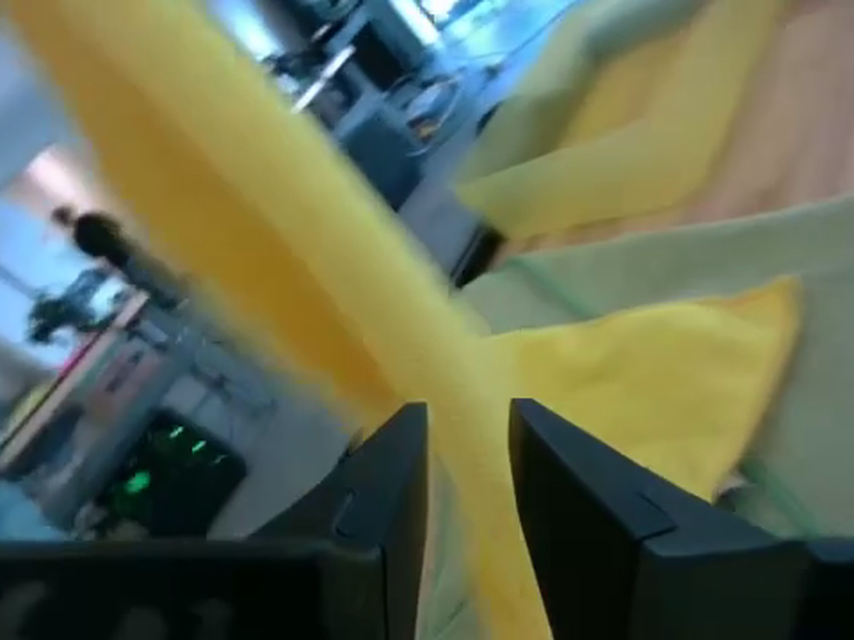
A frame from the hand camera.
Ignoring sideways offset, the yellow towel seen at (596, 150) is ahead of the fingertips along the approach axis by 0.267 m.
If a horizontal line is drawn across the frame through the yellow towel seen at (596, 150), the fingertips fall below it.
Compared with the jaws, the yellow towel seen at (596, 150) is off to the right.
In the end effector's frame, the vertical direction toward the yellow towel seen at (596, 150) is up.
